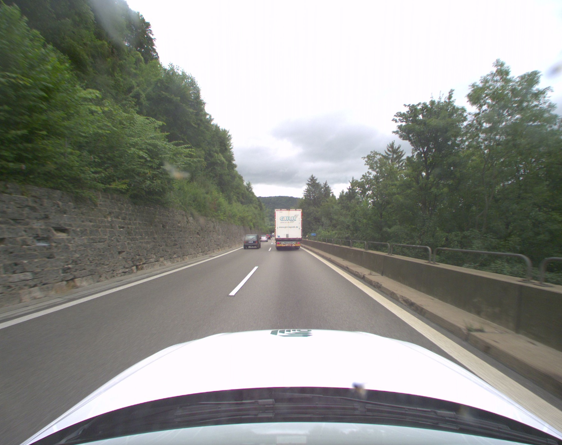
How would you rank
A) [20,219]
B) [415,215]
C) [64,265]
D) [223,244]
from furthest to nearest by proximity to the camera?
1. [223,244]
2. [415,215]
3. [64,265]
4. [20,219]

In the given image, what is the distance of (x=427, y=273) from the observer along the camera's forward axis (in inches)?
226

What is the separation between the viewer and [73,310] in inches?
212

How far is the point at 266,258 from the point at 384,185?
12.1 metres

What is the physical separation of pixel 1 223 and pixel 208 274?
5714 mm

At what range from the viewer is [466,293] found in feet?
14.4

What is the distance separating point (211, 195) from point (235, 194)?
135ft

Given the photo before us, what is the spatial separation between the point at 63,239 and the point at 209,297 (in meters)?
4.83

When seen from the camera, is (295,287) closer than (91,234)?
Yes

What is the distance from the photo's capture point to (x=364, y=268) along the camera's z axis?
9.85m

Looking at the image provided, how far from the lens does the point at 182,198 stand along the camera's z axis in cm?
1795

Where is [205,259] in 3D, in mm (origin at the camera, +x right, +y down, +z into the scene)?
(-4892, 2399, 16475)

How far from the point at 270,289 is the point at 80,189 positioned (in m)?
7.07

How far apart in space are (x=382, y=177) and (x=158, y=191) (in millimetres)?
19332

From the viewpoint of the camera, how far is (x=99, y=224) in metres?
8.97

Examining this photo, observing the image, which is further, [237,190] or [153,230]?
[237,190]

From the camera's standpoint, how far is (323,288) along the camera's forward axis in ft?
23.1

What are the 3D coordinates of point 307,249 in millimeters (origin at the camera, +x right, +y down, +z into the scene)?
(2742, 2741, 25641)

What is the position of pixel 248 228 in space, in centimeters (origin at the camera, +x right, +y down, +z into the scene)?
(-689, 142, 5360)

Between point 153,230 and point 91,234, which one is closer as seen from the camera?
point 91,234

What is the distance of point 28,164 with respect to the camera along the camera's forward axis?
7221mm

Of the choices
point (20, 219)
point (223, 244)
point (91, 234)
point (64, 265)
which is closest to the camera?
point (20, 219)

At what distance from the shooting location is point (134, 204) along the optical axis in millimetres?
11569
